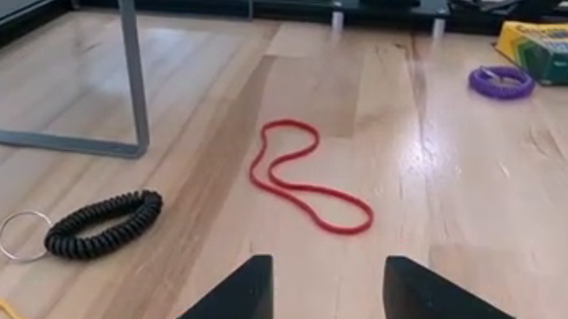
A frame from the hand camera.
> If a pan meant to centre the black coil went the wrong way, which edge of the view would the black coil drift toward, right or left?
Left.
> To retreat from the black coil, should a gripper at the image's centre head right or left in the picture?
Right.
